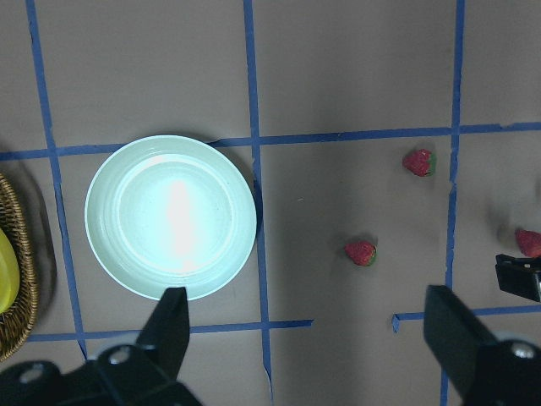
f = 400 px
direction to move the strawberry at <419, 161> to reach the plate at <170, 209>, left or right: left
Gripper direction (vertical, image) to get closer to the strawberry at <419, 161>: up.
